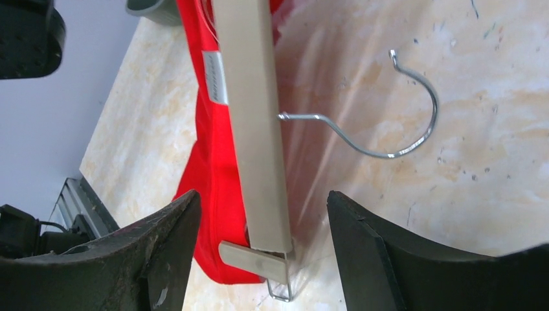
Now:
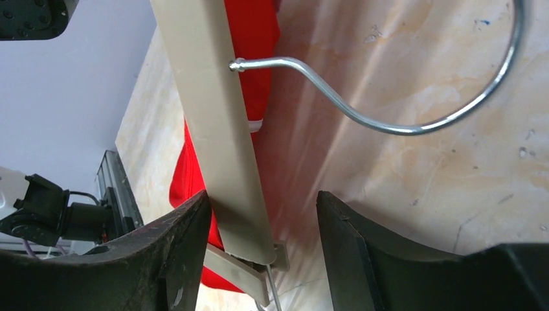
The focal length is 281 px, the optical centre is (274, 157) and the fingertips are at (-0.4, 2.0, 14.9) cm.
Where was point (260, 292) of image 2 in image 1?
[283, 274]
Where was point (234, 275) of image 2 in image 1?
[257, 265]
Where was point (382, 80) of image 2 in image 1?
[353, 115]
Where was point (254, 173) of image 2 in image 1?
[284, 187]
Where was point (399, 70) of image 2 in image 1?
[363, 109]
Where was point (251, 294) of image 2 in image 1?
[273, 278]
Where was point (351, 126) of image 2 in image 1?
[334, 149]
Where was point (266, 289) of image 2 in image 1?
[287, 271]
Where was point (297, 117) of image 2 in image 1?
[291, 142]
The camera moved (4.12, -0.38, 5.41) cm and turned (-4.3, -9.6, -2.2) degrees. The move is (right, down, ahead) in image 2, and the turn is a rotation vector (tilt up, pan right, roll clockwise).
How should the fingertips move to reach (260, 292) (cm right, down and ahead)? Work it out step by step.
In image 1: (283, 274)
Lens distortion: small
Without the rotation = (283, 274) rotated by (4.3, 9.6, 2.2) degrees = (326, 253)
Shift in x = 326 - 260 = 66 px
Pixels from centre = 326 - 274 = 52 px
Depth = (focal length · move right - pixels from centre · move ahead) / shift = (281 · 4.12 - 52 · 5.41) / 66 = (1157.72 - 281.32) / 66 = 876.4 / 66 = 13.3 cm
Right of the camera = (x - centre x) · depth / focal length = (260 - 274) · 13.3 / 281 = -0.7 cm
Down from the camera = (y - centre y) · depth / focal length = (292 - 157) · 13.3 / 281 = 6.4 cm
From the fingertips = (right, down, depth) - fingertips = (-0.7, 6.4, 13.3) - (-0.4, 2.0, 14.9) = (-0.3, 4.4, -1.6) cm
Between the fingers? maybe
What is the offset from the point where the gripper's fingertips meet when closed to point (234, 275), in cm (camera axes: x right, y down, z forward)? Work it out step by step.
In image 1: (257, 265)
Lens distortion: small
Without the rotation = (257, 265) rotated by (4.3, 9.6, 2.2) degrees = (300, 242)
Shift in x = 300 - 234 = 66 px
Pixels from centre = 300 - 274 = 26 px
Depth = (focal length · move right - pixels from centre · move ahead) / shift = (281 · 4.12 - 26 · 5.41) / 66 = (1157.72 - 140.66) / 66 = 1017.06 / 66 = 15.4 cm
Right of the camera = (x - centre x) · depth / focal length = (234 - 274) · 15.4 / 281 = -2.2 cm
Down from the camera = (y - centre y) · depth / focal length = (275 - 157) · 15.4 / 281 = 6.5 cm
From the fingertips = (right, down, depth) - fingertips = (-2.2, 6.5, 15.4) - (-0.4, 2.0, 14.9) = (-1.8, 4.5, 0.5) cm
Between the fingers? no
